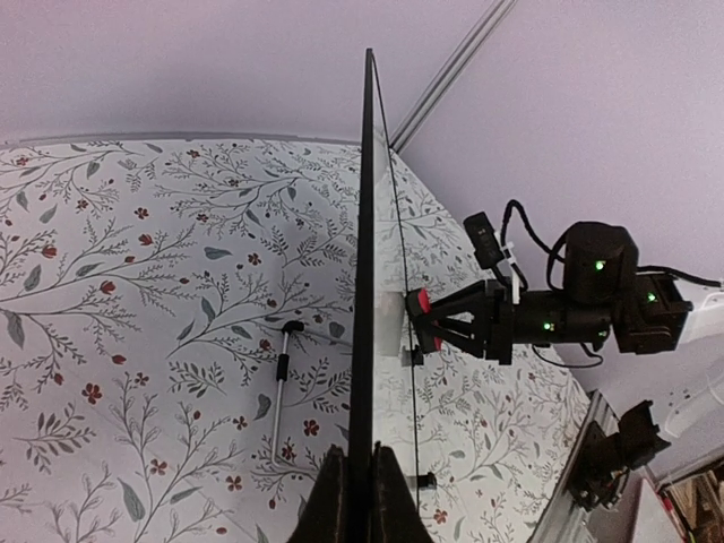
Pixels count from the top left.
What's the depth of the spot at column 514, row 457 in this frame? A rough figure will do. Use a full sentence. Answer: The distance between the lens and the spot at column 514, row 457 is 17 inches.
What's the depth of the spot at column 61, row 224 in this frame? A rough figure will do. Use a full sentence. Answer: The distance between the lens and the spot at column 61, row 224 is 12 inches.
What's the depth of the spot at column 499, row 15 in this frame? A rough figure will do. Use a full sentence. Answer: The distance between the lens and the spot at column 499, row 15 is 26 inches.
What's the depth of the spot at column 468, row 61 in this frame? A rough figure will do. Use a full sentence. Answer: The distance between the lens and the spot at column 468, row 61 is 30 inches.
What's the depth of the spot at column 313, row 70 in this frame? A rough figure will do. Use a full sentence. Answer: The distance between the lens and the spot at column 313, row 70 is 23 inches.
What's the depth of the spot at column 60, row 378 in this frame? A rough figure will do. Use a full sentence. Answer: The distance between the lens and the spot at column 60, row 378 is 9 inches.
